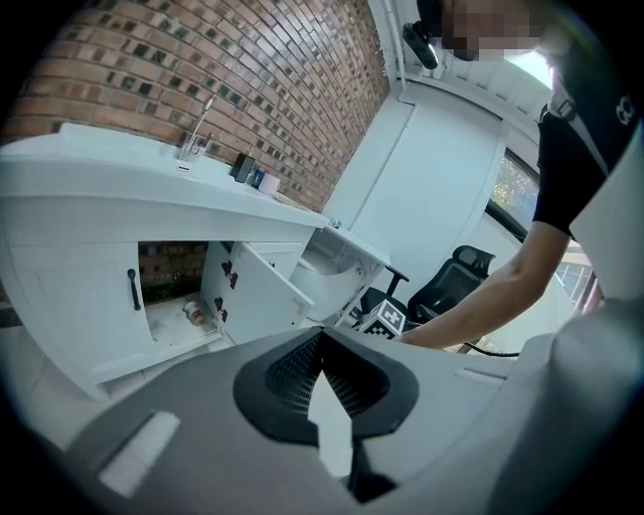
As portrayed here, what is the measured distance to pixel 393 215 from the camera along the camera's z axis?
131.9 centimetres

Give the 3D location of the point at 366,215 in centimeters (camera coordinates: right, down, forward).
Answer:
(43.1, -38.8, 142.6)

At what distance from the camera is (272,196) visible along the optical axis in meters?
0.672

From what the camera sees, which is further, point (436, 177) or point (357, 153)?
point (357, 153)

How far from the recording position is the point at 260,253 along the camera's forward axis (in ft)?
1.632

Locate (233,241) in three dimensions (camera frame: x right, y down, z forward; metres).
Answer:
(-0.301, -0.045, 0.471)

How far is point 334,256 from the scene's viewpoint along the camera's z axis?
1489mm

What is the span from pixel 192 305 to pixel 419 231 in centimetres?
165.1

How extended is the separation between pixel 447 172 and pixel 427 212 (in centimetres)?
45.1

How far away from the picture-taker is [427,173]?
1.149 metres

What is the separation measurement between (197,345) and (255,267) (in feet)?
1.452

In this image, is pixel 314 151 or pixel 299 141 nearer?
pixel 299 141

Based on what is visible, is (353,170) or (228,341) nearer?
(228,341)

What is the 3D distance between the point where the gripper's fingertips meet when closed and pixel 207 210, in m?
0.336

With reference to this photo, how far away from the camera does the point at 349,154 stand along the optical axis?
1.375 m

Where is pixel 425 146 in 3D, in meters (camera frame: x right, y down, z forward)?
(0.994, -1.060, 1.117)

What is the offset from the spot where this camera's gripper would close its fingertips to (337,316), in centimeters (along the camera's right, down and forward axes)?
(11.1, 43.7, 105.1)

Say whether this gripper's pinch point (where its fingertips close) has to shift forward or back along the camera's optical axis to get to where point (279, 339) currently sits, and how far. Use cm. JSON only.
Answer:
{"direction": "back", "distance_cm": 2.5}

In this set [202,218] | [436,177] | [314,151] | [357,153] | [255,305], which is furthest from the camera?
[357,153]

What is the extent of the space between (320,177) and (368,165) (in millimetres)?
546

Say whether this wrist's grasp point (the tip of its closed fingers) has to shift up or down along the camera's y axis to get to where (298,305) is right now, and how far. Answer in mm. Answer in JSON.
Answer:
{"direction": "down", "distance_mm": 65}

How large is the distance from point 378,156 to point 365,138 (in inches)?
10.87

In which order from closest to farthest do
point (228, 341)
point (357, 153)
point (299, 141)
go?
1. point (228, 341)
2. point (299, 141)
3. point (357, 153)

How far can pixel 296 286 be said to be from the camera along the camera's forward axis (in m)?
1.109

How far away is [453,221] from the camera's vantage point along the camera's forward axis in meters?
1.093

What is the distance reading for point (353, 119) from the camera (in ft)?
3.524

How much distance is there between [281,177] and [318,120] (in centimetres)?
48.7
